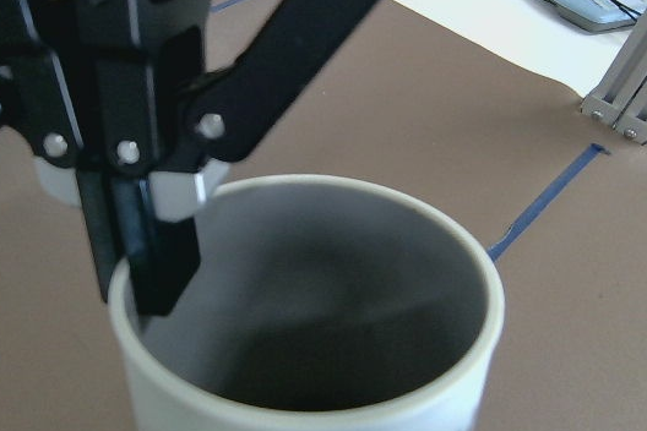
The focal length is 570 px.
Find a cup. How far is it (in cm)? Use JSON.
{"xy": [333, 329], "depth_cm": 17.0}
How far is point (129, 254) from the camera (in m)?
0.14
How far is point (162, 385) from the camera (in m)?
0.10
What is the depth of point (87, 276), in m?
0.40
